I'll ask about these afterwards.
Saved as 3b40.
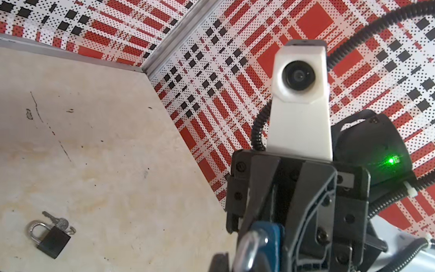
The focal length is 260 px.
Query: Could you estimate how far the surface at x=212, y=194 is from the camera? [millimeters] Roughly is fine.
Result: ~743 mm
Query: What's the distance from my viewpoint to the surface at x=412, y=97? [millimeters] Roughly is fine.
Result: ~576 mm
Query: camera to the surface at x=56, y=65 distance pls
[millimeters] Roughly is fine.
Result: ~587 mm
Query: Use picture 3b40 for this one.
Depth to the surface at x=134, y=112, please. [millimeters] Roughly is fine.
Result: ~694 mm
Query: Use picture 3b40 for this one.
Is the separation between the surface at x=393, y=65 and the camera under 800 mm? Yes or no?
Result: yes
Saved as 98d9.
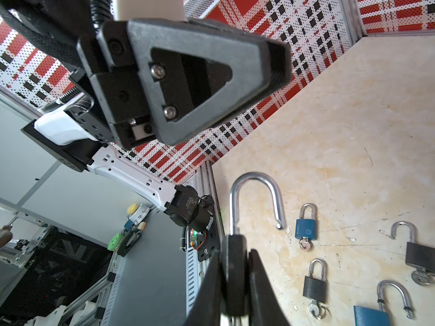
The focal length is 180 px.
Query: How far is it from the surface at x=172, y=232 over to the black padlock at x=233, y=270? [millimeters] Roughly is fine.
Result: ~635 mm
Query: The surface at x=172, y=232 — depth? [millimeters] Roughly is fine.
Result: ~662 mm
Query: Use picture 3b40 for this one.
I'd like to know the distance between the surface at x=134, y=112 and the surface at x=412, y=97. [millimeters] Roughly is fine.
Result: ~671 mm
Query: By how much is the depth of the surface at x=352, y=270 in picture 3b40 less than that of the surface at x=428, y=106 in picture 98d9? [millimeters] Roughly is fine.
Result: 149 mm
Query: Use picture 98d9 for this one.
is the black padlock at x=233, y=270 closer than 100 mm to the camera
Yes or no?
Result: yes
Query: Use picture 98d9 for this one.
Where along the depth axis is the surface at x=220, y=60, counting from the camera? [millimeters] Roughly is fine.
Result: ~79 mm
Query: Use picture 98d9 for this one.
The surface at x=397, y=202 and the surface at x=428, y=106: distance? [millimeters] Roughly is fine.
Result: ~213 mm
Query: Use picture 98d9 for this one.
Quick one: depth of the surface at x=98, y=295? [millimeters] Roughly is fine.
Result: ~751 mm
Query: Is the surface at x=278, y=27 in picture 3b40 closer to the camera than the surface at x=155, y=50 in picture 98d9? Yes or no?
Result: no
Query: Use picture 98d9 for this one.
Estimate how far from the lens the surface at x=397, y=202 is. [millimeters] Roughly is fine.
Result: ~279 mm
